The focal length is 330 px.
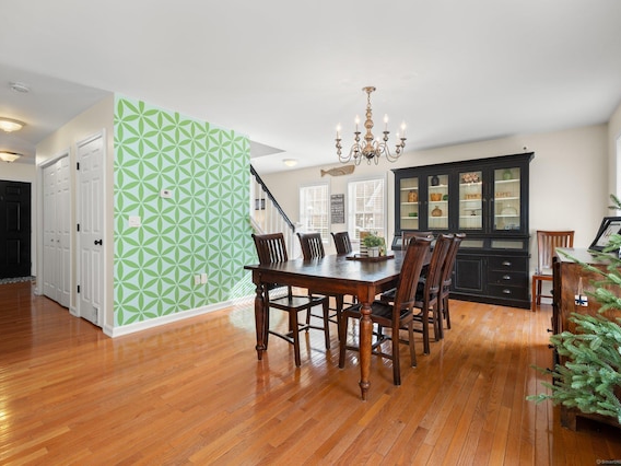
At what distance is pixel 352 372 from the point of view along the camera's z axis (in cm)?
256

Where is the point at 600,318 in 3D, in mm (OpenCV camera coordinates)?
(1418, 420, 1656)

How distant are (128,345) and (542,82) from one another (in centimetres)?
459

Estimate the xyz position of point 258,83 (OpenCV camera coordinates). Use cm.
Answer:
(-49, -139, 309)

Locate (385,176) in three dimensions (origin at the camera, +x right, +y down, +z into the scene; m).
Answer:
(1.40, -1.06, 6.30)

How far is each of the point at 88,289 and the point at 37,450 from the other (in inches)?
96.7

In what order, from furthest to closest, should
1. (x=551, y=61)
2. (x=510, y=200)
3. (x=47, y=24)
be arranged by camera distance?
(x=510, y=200), (x=551, y=61), (x=47, y=24)

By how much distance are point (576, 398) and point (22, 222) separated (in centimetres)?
885

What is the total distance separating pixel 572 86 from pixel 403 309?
9.07 ft

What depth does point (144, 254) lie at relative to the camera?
3610 mm

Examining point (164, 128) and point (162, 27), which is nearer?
point (162, 27)

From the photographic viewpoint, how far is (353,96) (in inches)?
134

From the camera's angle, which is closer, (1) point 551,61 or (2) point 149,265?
(1) point 551,61

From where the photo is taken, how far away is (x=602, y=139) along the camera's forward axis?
4.37 metres

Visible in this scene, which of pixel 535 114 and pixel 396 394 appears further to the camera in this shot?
pixel 535 114

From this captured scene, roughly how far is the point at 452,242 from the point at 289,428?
228 centimetres

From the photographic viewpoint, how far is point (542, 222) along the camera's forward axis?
4776 mm

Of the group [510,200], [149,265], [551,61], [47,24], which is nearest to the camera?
[47,24]

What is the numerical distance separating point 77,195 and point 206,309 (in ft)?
6.82

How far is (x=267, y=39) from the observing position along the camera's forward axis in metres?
2.37

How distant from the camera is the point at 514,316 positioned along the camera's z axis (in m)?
4.13

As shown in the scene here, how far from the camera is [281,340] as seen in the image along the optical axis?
326cm

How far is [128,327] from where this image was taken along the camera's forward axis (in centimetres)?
344
